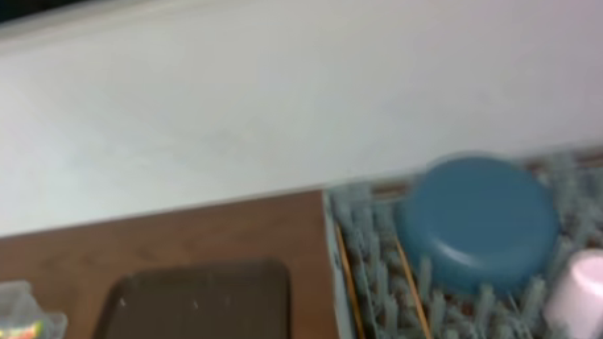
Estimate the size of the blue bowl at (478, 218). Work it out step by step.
Real size ≈ 17.6 cm
Opposite edges: (477, 157), (477, 292)
Apparent size = 292 − 157 = 135 px
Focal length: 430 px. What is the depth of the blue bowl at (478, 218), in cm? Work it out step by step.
Distance from the camera = focal length × real size ÷ apparent size = 430 × 17.6 ÷ 135 = 56.1 cm
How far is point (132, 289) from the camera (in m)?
0.718
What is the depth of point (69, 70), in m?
0.663
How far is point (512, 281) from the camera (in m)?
0.506
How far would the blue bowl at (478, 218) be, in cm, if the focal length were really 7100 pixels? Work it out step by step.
Distance from the camera = focal length × real size ÷ apparent size = 7100 × 17.6 ÷ 135 = 925.6 cm
